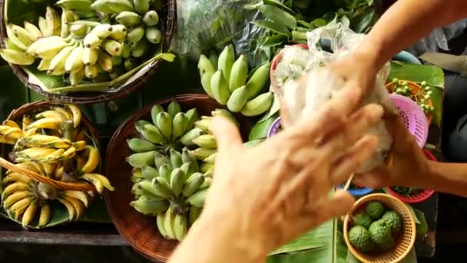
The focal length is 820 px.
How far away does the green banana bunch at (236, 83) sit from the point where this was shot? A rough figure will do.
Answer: 7 feet
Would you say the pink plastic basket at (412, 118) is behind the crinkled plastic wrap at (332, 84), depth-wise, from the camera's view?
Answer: Yes
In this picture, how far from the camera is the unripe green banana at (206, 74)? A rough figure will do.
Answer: 7 feet
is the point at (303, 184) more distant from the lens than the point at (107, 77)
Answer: No
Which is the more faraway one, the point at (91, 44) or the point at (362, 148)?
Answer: The point at (91, 44)
